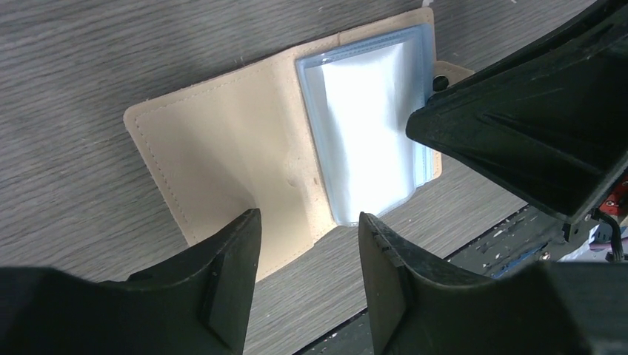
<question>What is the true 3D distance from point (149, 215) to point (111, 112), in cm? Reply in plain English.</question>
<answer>The distance separating point (149, 215) and point (111, 112) is roughly 4.9 cm.</answer>
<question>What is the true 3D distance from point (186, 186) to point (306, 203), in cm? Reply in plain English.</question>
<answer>The distance separating point (186, 186) and point (306, 203) is roughly 6.3 cm.</answer>
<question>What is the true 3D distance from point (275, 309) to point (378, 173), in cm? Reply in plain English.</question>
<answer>The distance separating point (275, 309) and point (378, 173) is roughly 10.8 cm.</answer>
